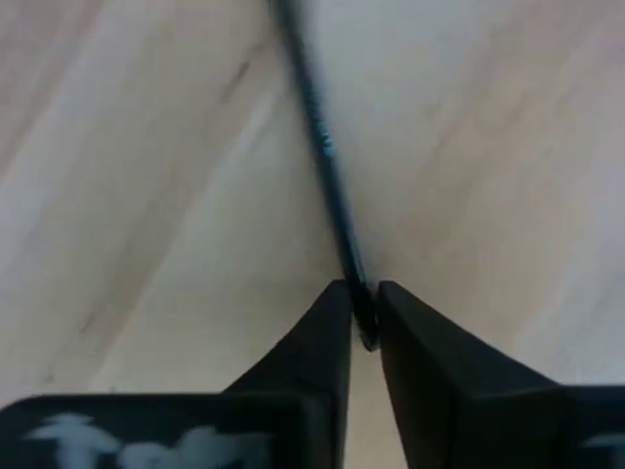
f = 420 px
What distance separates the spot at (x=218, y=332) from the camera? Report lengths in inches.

about 4.2 in

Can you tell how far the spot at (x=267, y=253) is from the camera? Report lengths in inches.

about 4.3 in

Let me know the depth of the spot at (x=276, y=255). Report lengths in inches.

about 4.3 in

